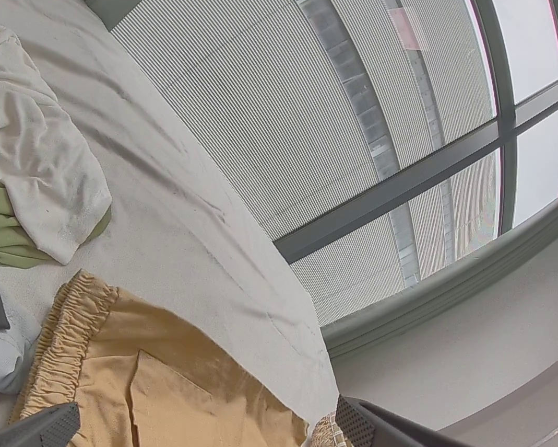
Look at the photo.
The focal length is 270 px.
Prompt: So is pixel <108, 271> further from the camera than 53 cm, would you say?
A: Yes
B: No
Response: B

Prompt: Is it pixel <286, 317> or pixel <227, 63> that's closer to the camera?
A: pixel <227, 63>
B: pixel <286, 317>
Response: B

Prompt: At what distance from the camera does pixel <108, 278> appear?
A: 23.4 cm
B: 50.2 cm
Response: A

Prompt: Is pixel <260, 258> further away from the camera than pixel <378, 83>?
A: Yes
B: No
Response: B

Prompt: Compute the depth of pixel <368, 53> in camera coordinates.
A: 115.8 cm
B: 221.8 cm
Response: A

